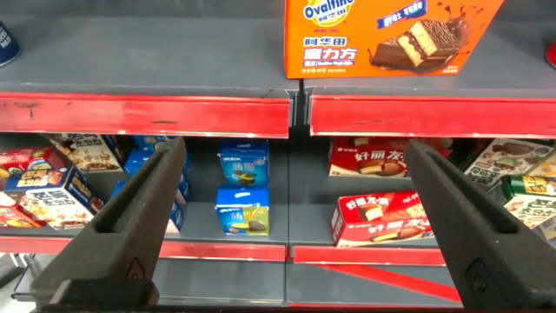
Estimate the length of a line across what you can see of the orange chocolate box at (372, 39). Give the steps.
True size ≈ 17.5 cm
Opposite edges: (284, 39), (479, 39)
Size in the image = 479 − 284 = 195 px
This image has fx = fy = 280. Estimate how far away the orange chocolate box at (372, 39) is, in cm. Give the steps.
Depth = focal length × true size / size in the image = 280 × 17.5 / 195 = 25.1 cm
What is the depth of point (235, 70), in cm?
29.8
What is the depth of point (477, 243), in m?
0.079
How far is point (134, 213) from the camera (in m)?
0.082
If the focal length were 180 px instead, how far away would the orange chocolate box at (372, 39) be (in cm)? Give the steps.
Depth = focal length × true size / size in the image = 180 × 17.5 / 195 = 16.2 cm
